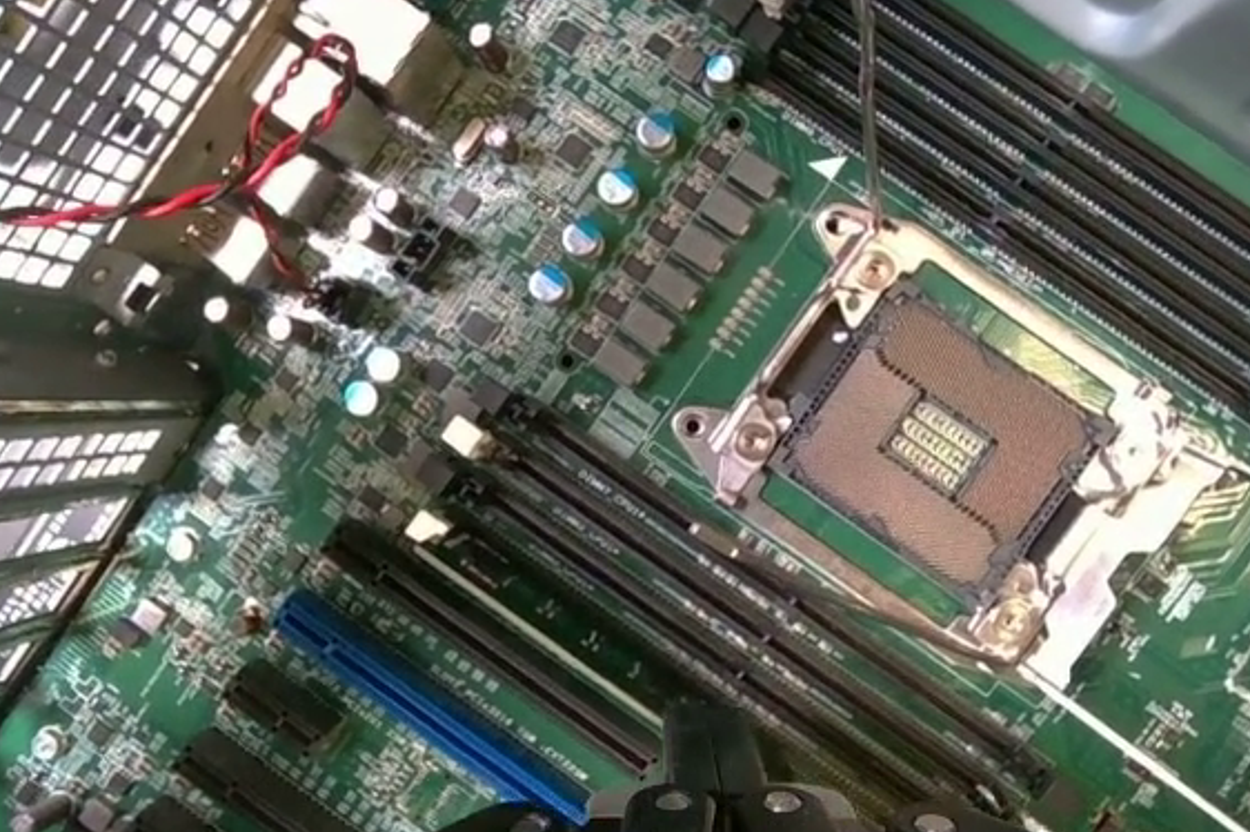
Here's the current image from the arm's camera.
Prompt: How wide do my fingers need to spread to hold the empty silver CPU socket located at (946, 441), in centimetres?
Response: ~8.6 cm

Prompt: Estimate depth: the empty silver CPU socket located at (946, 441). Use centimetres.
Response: ~19.9 cm

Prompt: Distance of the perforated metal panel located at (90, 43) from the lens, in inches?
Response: ~5.5 in

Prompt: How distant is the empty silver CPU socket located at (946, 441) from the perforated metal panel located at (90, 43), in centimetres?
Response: ~18.2 cm

